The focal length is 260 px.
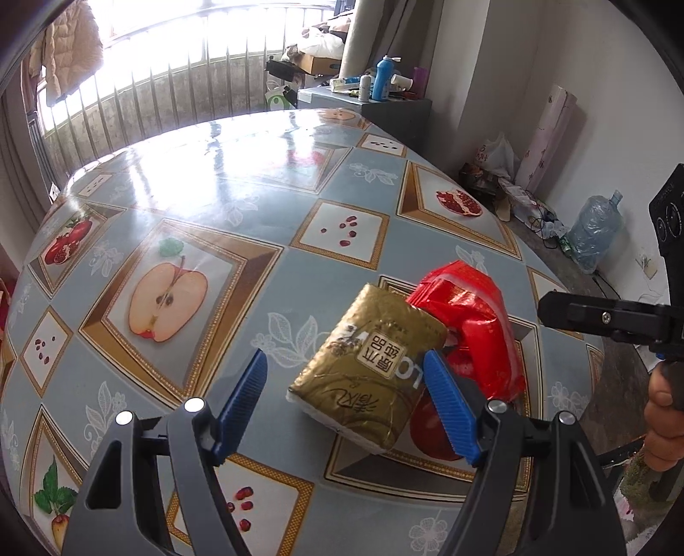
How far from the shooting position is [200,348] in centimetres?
13.7

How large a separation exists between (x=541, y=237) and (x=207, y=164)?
1.42 m

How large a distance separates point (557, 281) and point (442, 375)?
0.22 meters

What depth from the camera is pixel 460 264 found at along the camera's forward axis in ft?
0.54

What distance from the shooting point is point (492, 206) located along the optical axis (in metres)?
1.14

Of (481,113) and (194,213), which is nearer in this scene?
(194,213)

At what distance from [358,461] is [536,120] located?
5.981 feet

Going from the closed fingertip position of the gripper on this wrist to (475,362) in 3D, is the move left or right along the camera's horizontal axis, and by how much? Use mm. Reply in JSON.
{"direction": "right", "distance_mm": 78}

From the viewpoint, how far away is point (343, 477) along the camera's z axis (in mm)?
104

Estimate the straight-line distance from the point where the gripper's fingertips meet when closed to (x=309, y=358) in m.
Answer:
0.02

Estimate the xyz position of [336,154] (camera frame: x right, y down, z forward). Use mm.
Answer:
(-6, -165, 292)

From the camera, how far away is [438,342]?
12.6 cm

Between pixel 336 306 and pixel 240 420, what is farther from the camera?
pixel 336 306

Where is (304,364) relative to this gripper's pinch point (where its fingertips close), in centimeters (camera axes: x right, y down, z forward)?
(-2.0, 0.6, 0.9)

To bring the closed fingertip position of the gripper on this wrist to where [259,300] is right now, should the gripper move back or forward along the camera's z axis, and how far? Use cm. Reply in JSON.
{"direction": "forward", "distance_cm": 3.0}

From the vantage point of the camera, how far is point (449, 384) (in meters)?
0.09

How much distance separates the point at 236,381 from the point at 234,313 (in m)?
0.07

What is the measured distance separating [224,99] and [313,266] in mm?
2148

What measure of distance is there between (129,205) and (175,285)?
16.1 cm

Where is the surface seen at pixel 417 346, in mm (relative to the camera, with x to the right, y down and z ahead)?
(36, 27, 120)

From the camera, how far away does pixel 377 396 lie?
105 millimetres

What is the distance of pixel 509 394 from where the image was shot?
0.401 ft

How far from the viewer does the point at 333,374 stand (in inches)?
4.26

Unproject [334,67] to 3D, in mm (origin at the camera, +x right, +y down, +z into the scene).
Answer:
(-41, -1223, 1073)

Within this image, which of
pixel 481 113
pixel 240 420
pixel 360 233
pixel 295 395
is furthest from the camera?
pixel 481 113

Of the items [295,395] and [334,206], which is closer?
[295,395]

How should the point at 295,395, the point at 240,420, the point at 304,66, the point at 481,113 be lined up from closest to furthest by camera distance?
the point at 240,420
the point at 295,395
the point at 481,113
the point at 304,66
